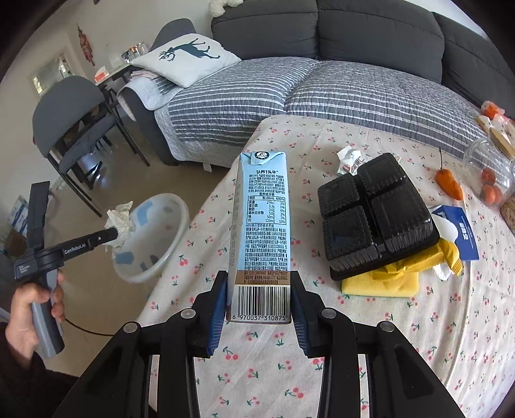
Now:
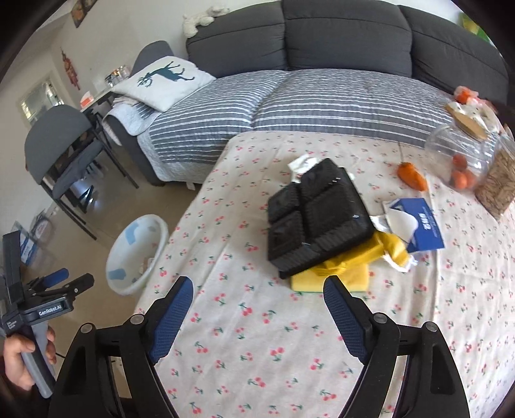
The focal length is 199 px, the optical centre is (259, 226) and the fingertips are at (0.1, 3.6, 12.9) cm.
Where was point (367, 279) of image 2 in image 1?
[417, 286]
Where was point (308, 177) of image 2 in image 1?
[368, 171]
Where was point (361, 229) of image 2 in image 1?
[427, 233]
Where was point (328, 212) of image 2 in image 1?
[398, 211]
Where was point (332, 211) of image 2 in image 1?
[403, 211]
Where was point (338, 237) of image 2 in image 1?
[407, 240]
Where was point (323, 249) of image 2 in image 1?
[388, 251]
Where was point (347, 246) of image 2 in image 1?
[412, 250]
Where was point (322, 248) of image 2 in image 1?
[387, 250]
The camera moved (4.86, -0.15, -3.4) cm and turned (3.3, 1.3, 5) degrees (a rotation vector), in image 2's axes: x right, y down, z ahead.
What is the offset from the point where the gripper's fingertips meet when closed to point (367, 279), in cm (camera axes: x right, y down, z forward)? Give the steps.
Same point in image 1: (417, 286)
Lens distortion: too large to triangulate
Estimated depth ≈ 18.3 cm
Right of the camera ≈ 11.5 cm
Down from the camera ≈ 5.7 cm
Offset = (right, down, depth) - fingertips = (11.5, 5.7, 18.3) - (0.1, 3.6, 12.9) = (11.4, 2.1, 5.4) cm
Between the fingers? no
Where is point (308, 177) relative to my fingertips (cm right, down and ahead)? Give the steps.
Same point in image 1: (368, 171)
Lens distortion: too large to triangulate
Estimated depth ≈ 22.0 cm
Right of the camera ≈ 5.7 cm
Down from the camera ≈ -5.6 cm
Offset = (right, down, depth) - fingertips = (5.7, -5.6, 22.0) - (0.1, 3.6, 12.9) = (5.6, -9.2, 9.1) cm
Between the fingers? no
